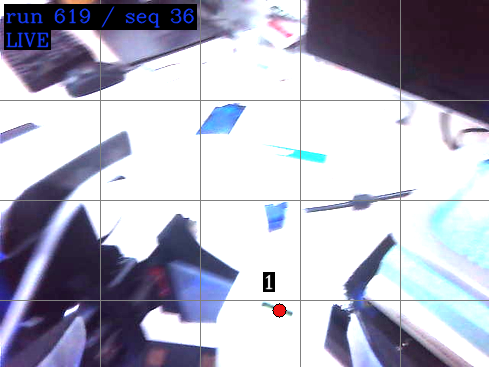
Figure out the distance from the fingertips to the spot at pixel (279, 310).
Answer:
Around 2.8 centimeters, I'd say.
